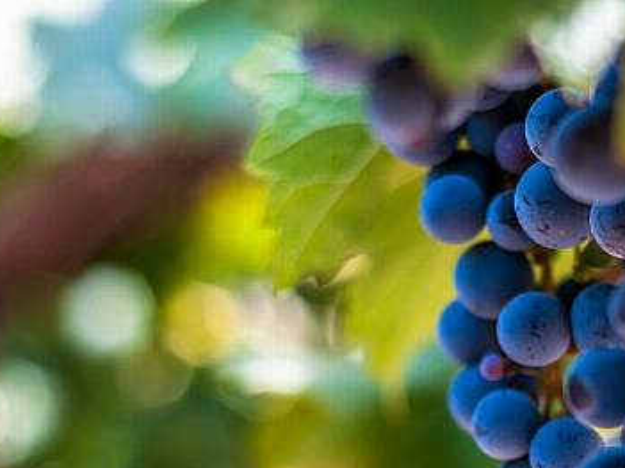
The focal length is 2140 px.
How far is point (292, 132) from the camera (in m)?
0.380
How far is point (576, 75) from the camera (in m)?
0.345
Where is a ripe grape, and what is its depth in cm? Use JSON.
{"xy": [590, 159], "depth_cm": 30.6}
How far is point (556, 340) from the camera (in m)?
0.349
